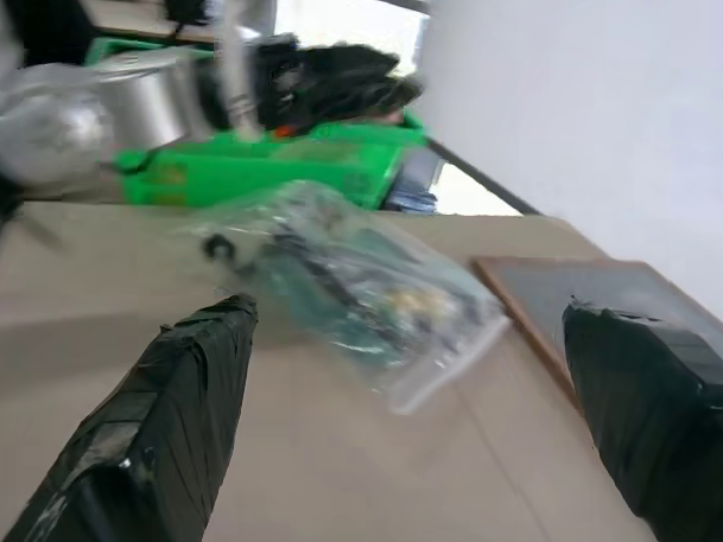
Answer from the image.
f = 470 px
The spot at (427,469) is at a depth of 33.0 cm.
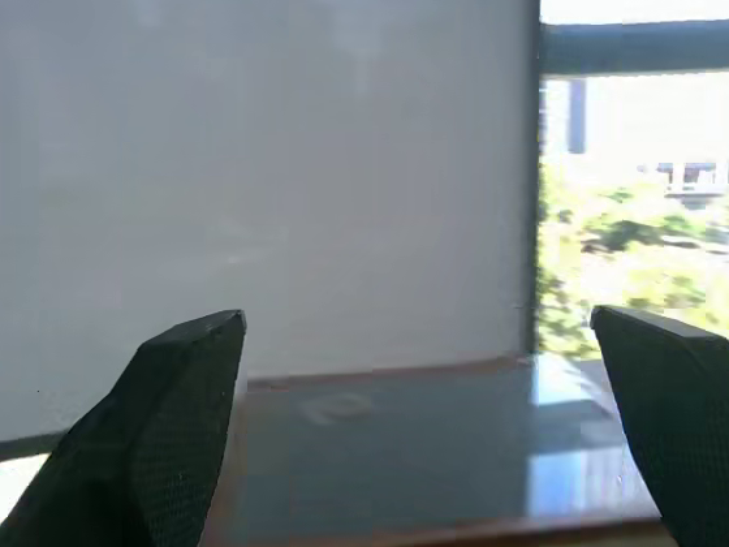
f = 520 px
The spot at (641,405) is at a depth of 8.5 cm.
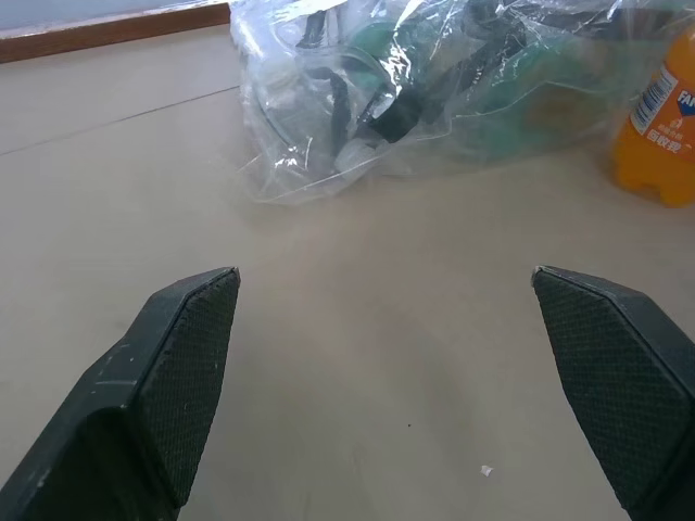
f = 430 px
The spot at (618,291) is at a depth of 7.7 cm.
